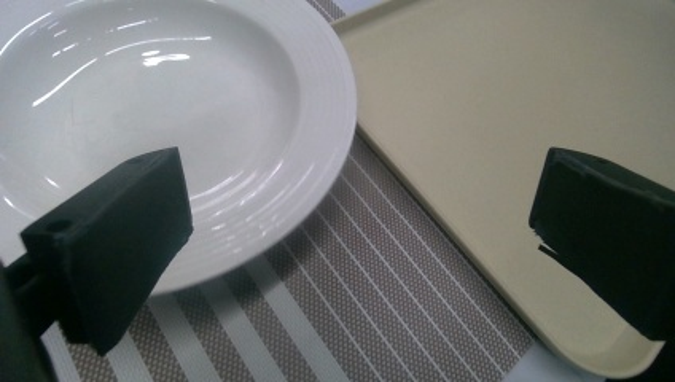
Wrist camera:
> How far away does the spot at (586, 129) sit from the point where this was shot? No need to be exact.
About 0.25 metres.
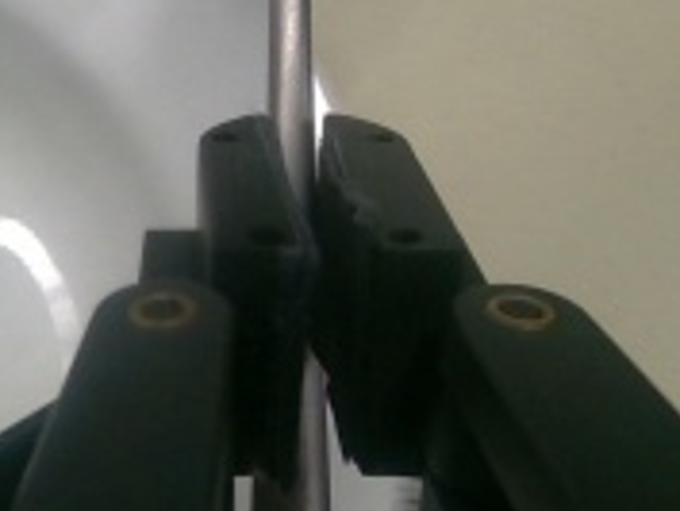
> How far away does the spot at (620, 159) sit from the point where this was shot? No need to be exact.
About 0.19 metres.
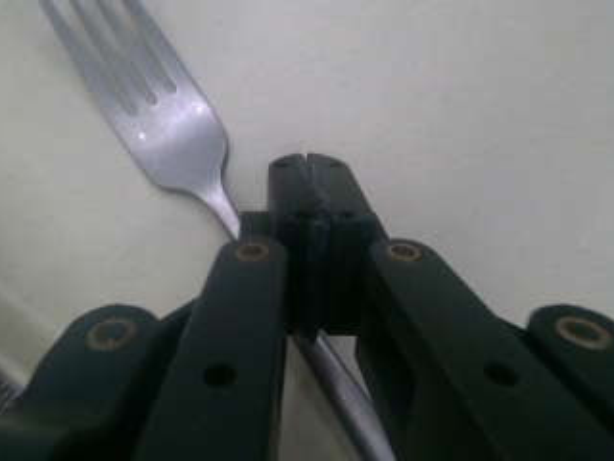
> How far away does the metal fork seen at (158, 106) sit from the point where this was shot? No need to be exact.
About 0.10 metres.
